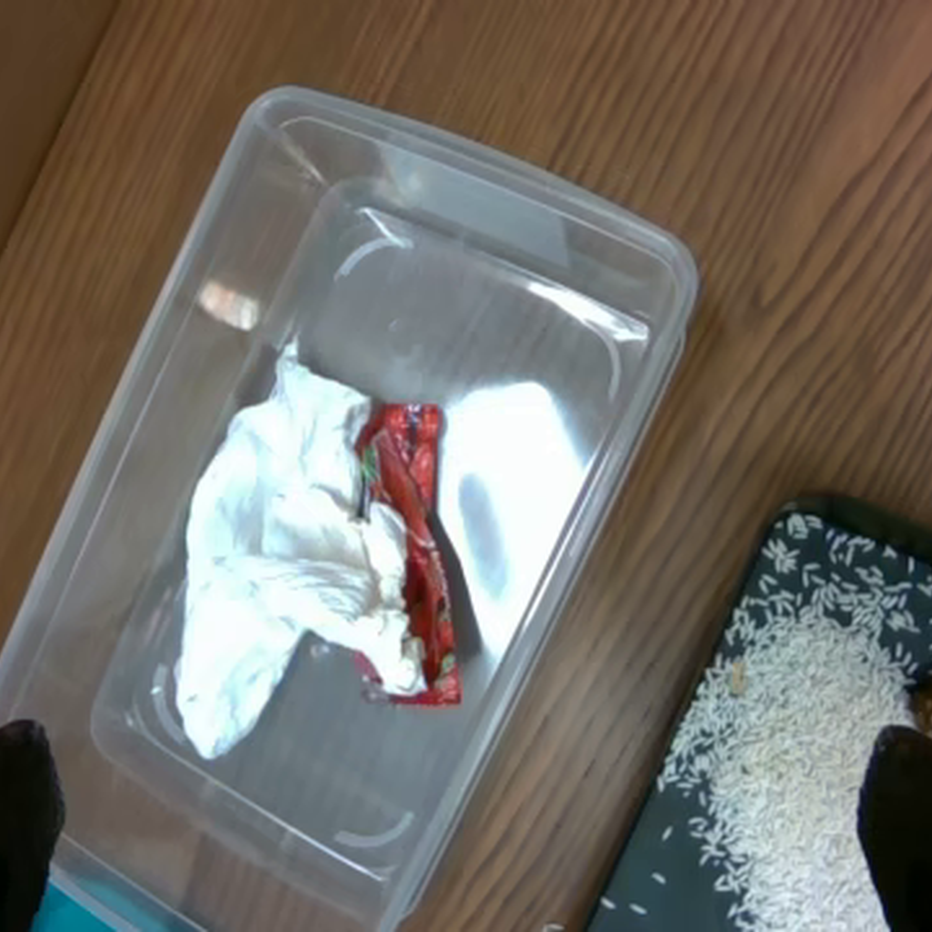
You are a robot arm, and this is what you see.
If we only count the gripper's forward direction, how far is the red wrapper at (x=397, y=449) from the fingertips in inches?
11.2 in from the fingertips.
How far left/right must the TCP travel to sit in line with the red wrapper at (x=397, y=449) in inches?
Estimate: 1.1 in left.
